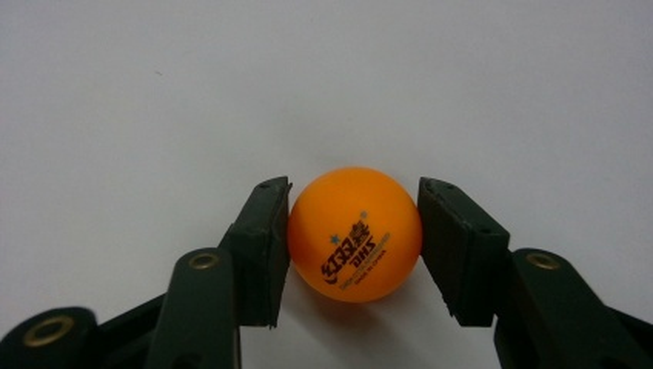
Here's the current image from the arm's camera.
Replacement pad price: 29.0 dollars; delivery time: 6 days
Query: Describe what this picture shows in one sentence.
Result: An orange ping-pong ball with printed writing sits between two dark gripper jaws, against a plain pale surface.
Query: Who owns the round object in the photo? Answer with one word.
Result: Unknown
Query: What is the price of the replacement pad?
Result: 29.0 dollars
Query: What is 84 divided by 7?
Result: It is 12.
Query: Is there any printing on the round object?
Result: Yes, there is.
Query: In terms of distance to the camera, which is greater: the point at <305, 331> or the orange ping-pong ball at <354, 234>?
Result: The point at <305, 331> is the farther one.
